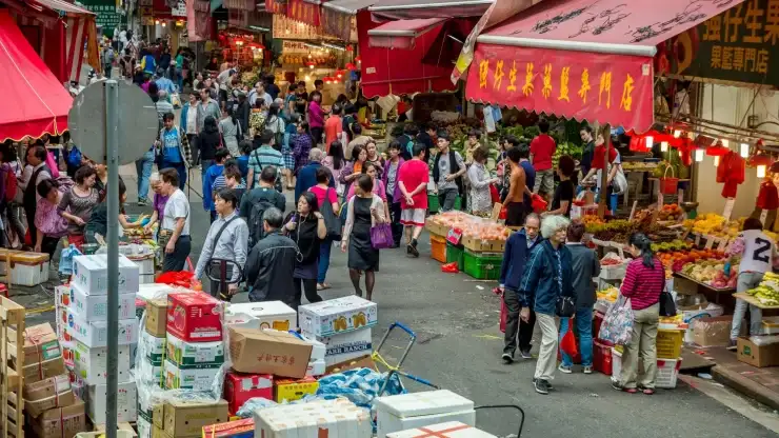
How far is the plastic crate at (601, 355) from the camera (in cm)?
1235.2
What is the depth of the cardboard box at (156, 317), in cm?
879.7
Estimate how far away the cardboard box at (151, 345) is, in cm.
885.9
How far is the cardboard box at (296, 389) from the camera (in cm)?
853.9
